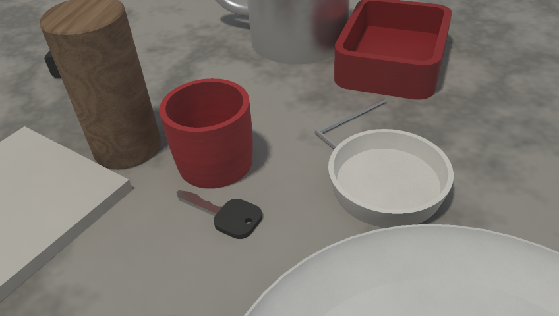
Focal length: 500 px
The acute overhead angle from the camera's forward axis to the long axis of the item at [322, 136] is 59 deg.
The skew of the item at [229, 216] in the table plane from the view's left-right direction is 30 deg.
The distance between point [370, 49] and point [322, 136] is 104 millimetres.
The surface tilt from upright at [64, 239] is 1 deg.
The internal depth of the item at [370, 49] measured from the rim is 21 millimetres.
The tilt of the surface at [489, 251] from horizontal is 39 deg.
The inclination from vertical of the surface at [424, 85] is 0 deg.
